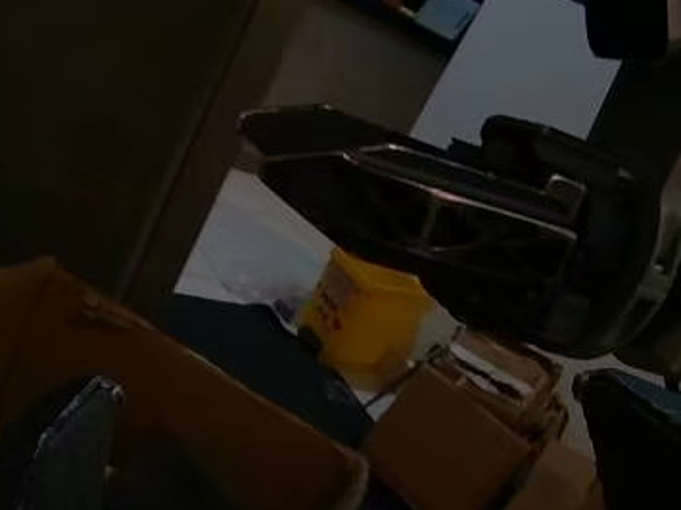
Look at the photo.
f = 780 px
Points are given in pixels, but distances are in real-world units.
Q: What distance is there between the spot at pixel (152,334) and the spot at pixel (210,16)?
A: around 26.1 centimetres
Q: Which of the spot at pixel (555,275) or the spot at pixel (190,91) is the shorter distance from the camera?
A: the spot at pixel (555,275)
Q: The spot at pixel (507,232) is how far from the camera?
A: around 17.9 centimetres
Q: Work out how far the spot at pixel (210,16) is from the camera's viewpoint.
A: around 63.5 centimetres
Q: Which lies at a shorter distance from the camera: the spot at pixel (81,468) or the spot at pixel (313,438)?
A: the spot at pixel (81,468)
Q: how far away is the spot at pixel (152,334) from the camera in this shot
A: around 60.0 centimetres
Q: How far from the spot at pixel (190,91) is the spot at pixel (81,468)?
A: around 59.8 centimetres
